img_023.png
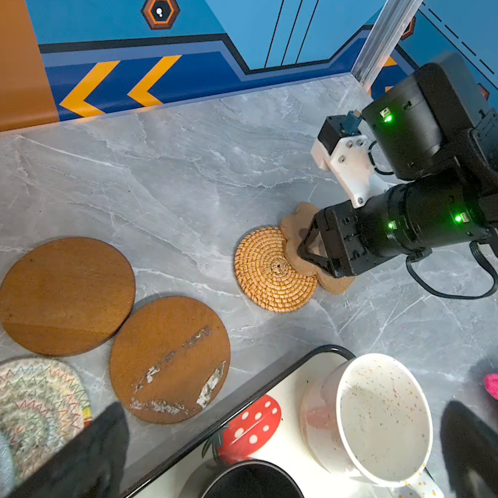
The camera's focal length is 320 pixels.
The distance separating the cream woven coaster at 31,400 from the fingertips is 0.278 meters.
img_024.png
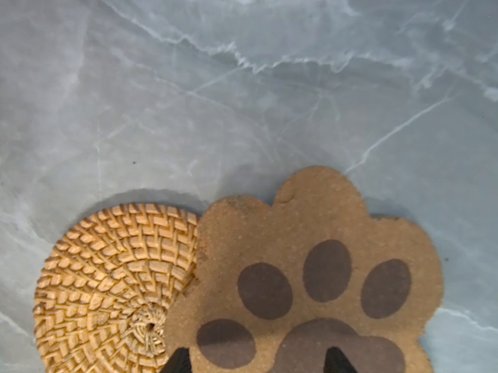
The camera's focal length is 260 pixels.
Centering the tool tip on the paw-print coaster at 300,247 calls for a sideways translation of 0.018 meters right.
